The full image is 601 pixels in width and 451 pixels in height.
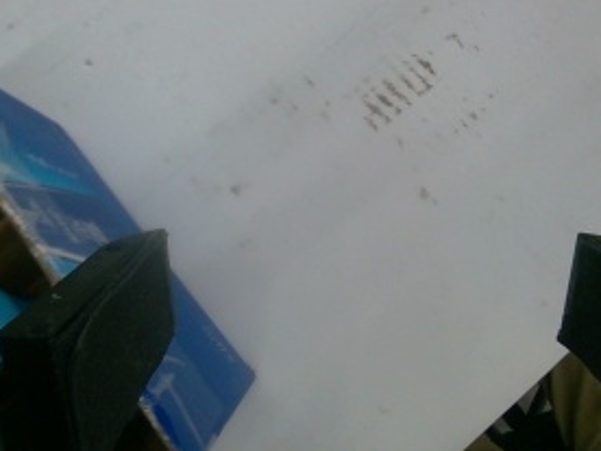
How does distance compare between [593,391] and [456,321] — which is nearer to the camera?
[456,321]

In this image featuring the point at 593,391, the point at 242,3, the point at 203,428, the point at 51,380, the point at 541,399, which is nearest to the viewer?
the point at 51,380

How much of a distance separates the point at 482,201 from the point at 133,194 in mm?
268

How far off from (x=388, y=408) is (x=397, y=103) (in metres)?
0.23

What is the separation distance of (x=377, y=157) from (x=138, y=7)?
0.23 metres

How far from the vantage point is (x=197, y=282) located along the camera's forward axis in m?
0.36

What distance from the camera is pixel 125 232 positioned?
12.53 inches

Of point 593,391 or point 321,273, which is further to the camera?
point 593,391

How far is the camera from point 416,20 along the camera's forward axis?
37.7cm

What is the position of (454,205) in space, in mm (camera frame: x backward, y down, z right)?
(-361, -15, 119)

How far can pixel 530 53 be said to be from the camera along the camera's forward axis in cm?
37.3

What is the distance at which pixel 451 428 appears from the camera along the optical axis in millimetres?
344

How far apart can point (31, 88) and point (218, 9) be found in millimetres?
159

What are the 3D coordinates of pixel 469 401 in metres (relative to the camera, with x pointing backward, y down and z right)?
(-0.346, 0.131, 0.126)

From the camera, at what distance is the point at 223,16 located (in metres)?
0.38

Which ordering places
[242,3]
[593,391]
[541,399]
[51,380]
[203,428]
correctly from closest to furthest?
1. [51,380]
2. [203,428]
3. [242,3]
4. [593,391]
5. [541,399]

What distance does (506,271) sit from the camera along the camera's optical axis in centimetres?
35.5

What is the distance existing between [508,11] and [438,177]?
0.499 ft

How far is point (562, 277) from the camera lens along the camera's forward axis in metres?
0.35

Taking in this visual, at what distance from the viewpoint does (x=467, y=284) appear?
1.164 ft

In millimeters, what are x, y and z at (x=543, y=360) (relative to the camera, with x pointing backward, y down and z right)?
(-348, 102, 183)

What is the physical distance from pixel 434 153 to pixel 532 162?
0.257 feet

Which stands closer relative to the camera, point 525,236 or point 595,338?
point 595,338
